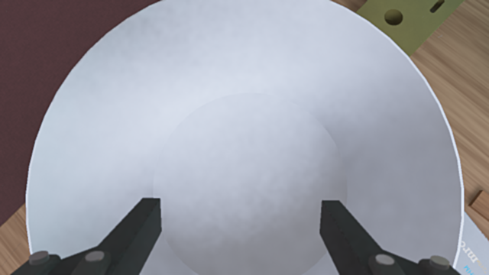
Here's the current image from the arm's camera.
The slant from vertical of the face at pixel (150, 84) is 10 deg.
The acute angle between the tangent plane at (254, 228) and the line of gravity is 90 deg.
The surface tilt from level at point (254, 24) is 85 deg.
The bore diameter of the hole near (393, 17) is 18 mm.
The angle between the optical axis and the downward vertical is 11 deg.
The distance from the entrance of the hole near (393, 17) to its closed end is 18 mm.
